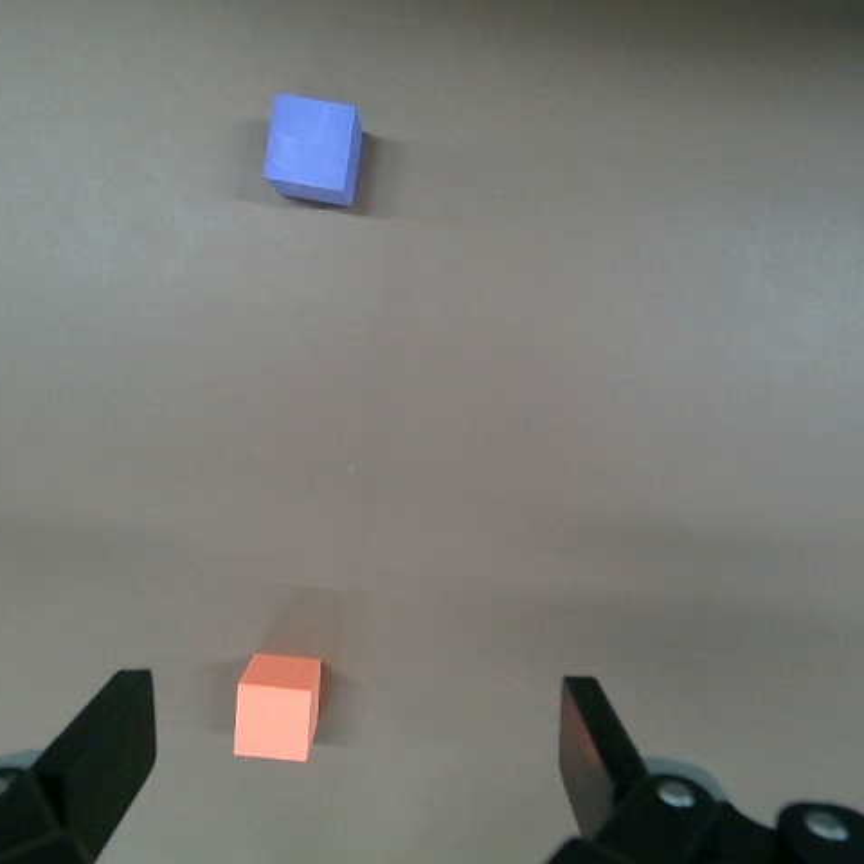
Taken left-right from the claw, the blue block at column 315, row 135 is located 2.1 inches to the left.
In the gripper's forward direction, the gap from the tips to the blue block at column 315, row 135 measures 14.6 inches.
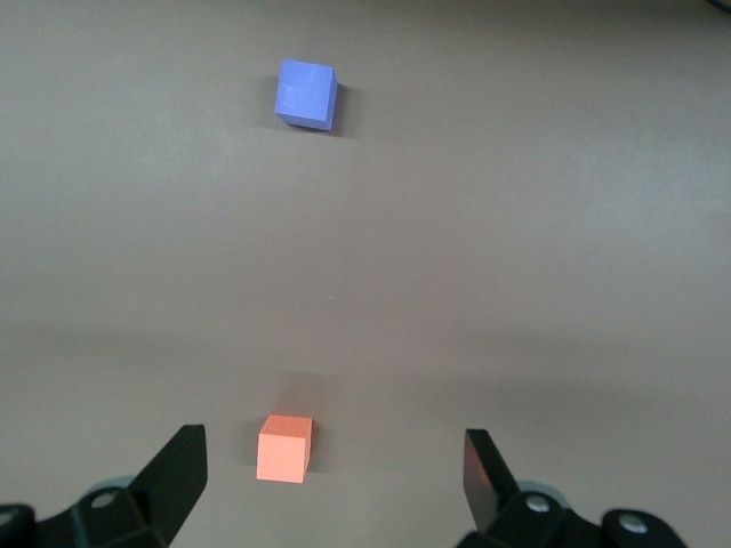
Taken left-right from the claw, the blue block at column 308, row 86 is located 2.1 inches to the left.
In the gripper's forward direction, the gap from the tips to the blue block at column 308, row 86 measures 14.6 inches.
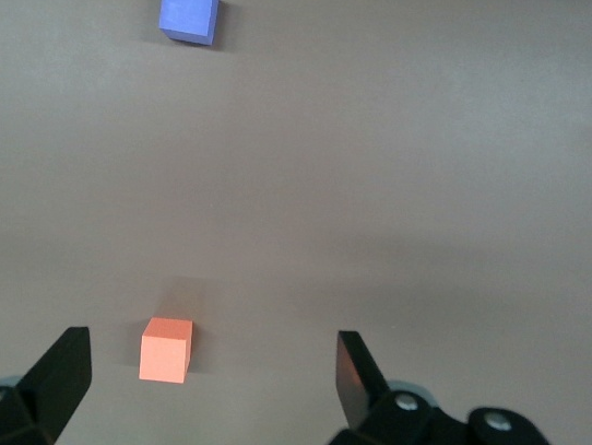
Taken left-right from the claw, the blue block at column 190, row 1 is located 2.0 inches to the left.
In the gripper's forward direction, the gap from the tips to the blue block at column 190, row 1 measures 14.6 inches.
